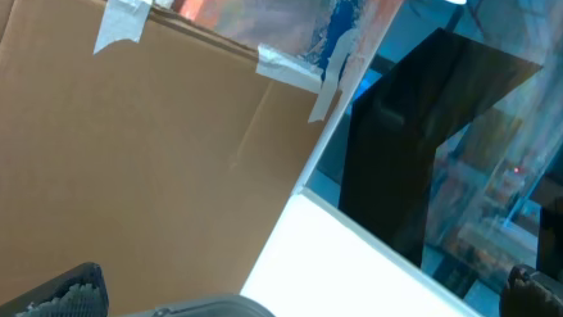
Question: What's the depth of the spot at (368, 136) in this frame?
Answer: Approx. 86.7 centimetres

Question: between the spot at (139, 148) and the spot at (163, 293) which is further from camera
Answer: The spot at (163, 293)

Question: camera to the spot at (216, 171) distance pls
Answer: Approx. 70.6 centimetres

Question: Depth estimate for the spot at (446, 213), please.
Answer: Approx. 76.0 centimetres

Question: Nearer to camera: the spot at (7, 309), or the spot at (249, 148)?
Answer: The spot at (7, 309)

